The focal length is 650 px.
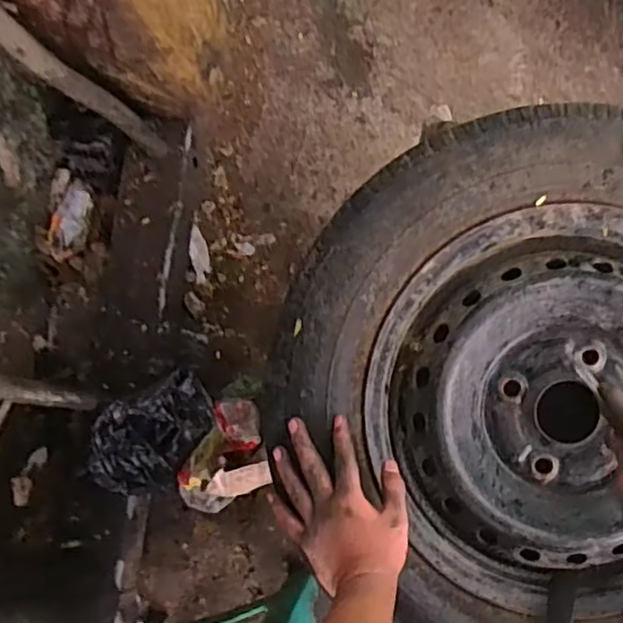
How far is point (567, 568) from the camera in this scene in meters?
0.56

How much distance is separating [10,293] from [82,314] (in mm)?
113

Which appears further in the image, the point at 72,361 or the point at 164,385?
the point at 72,361

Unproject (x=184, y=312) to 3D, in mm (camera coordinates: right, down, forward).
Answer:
(-220, 14, 1250)

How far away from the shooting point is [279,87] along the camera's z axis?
132.2 cm

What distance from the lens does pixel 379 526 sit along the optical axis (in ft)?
1.77

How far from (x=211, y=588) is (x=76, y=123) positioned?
848mm

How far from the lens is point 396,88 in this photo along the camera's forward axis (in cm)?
130.7

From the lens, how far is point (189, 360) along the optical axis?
112.9 centimetres

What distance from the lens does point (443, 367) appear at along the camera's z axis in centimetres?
59.2

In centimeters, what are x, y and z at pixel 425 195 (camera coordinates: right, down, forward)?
(10.8, -10.2, 61.0)

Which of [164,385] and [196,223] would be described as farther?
[196,223]

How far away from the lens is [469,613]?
0.55 meters

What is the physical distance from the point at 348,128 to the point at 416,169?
0.72 metres

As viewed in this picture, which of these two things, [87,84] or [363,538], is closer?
[363,538]

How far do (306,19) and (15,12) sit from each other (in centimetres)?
56.0

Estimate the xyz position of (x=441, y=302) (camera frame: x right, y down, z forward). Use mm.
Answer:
(134, -7, 654)

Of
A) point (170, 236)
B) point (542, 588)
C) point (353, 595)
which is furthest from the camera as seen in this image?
point (170, 236)

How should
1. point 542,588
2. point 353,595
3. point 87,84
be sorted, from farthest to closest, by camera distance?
point 87,84 > point 542,588 > point 353,595

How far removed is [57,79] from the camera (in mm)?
1012

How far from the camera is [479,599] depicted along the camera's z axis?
556 mm

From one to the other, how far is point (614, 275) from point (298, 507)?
1.203 feet

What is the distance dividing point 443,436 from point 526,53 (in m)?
0.98
